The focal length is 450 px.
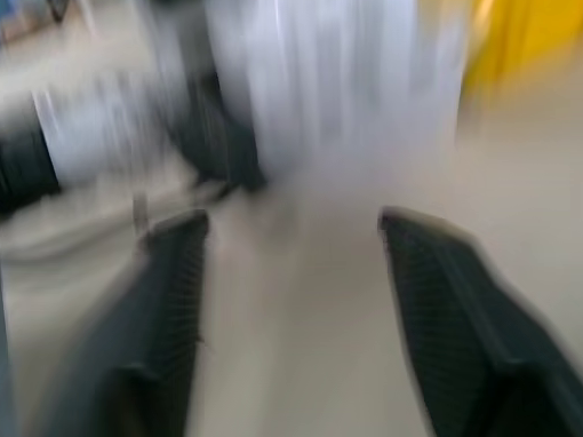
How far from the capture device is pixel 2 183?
22.8 cm

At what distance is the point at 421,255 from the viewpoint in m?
0.081

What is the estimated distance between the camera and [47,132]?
0.728 feet

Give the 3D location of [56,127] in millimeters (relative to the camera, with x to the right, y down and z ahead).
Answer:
(-120, -46, 222)

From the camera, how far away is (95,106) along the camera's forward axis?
0.219 metres

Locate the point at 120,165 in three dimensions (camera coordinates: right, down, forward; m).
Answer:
(-0.093, -0.029, 0.241)

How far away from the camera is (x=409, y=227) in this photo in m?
0.093

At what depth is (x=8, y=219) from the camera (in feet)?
0.804

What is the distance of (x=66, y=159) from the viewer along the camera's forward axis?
0.229 m

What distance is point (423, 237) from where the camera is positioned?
8.4cm

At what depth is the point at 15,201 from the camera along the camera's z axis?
9.31 inches
